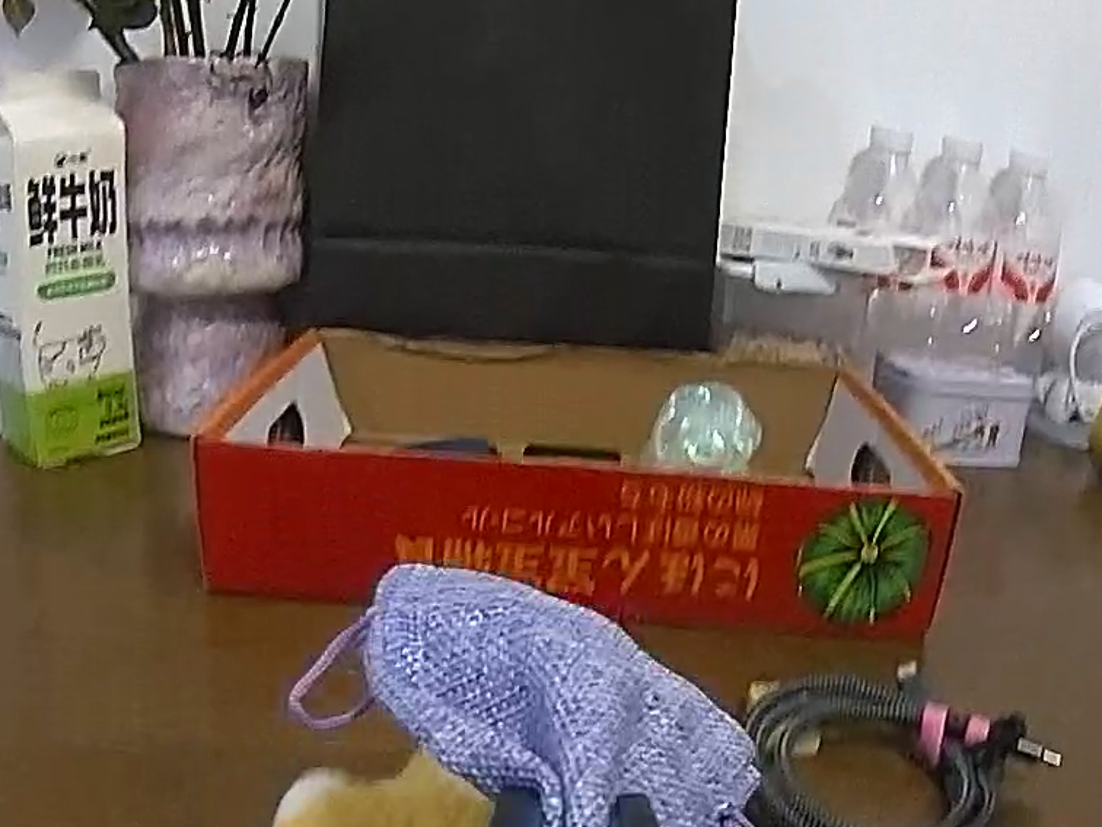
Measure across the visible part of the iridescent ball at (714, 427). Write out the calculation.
Actual span ≈ 6.0 cm
Edges: (654, 420), (761, 433)
Span in the image = √((761 − 654)² + (433 − 420)²) = 108 px
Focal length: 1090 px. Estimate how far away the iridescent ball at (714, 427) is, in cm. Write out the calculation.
Distance = focal length × actual span ÷ span in the image = 1090 × 6.0 ÷ 108 = 60.6 cm
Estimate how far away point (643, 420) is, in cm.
66.7
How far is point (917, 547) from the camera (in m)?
0.455
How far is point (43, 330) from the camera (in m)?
0.573
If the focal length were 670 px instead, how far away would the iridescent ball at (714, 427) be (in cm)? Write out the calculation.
Distance = focal length × actual span ÷ span in the image = 670 × 6.0 ÷ 108 = 37.2 cm
